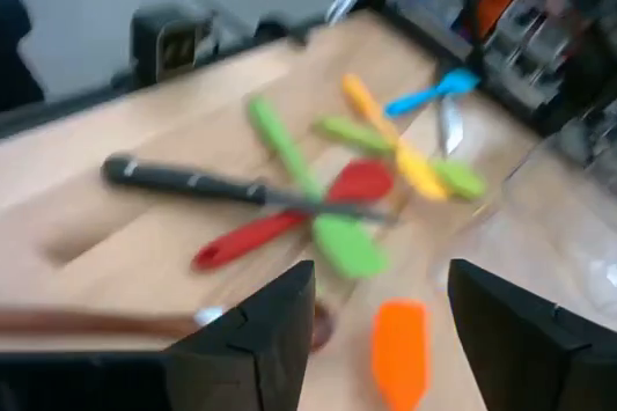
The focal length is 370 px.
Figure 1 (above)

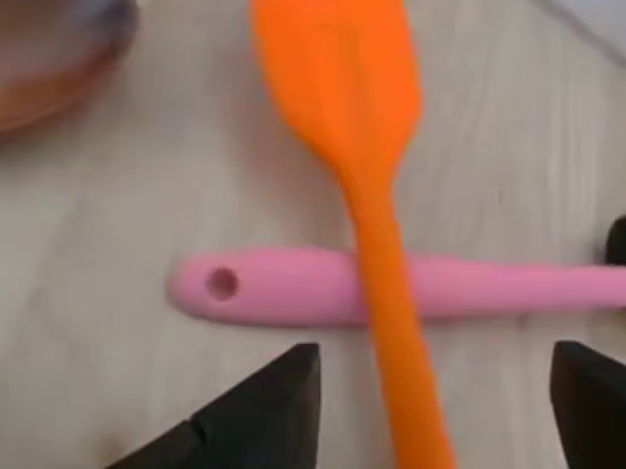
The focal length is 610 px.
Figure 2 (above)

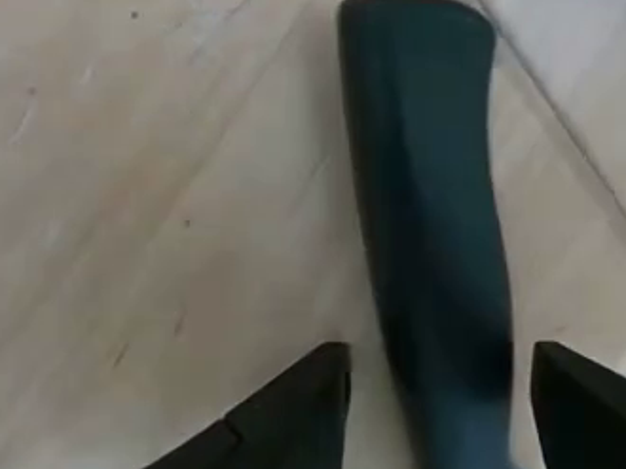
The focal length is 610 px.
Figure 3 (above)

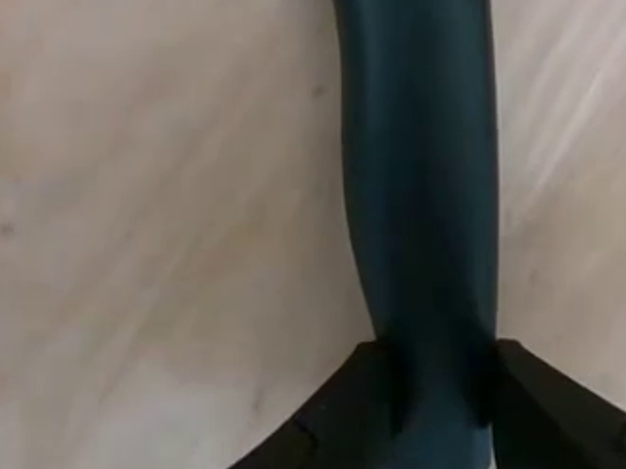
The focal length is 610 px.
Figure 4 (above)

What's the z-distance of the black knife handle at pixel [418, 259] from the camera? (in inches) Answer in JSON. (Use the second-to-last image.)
{"answer_in": 3.9}

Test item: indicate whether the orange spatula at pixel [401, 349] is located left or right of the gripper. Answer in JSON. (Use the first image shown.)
{"answer": "right"}

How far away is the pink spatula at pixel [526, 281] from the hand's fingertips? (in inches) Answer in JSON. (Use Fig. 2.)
{"answer_in": 2.4}

